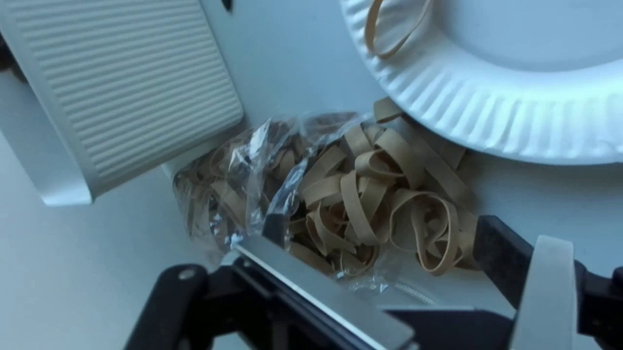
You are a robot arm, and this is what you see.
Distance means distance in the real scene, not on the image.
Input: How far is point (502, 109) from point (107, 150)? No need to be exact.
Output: 27 centimetres.
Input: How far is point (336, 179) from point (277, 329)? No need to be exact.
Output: 18 centimetres.
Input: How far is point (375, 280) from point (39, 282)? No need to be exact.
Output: 52 centimetres.
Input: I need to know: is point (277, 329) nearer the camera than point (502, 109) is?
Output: Yes.
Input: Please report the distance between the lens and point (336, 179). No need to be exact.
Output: 27 centimetres.
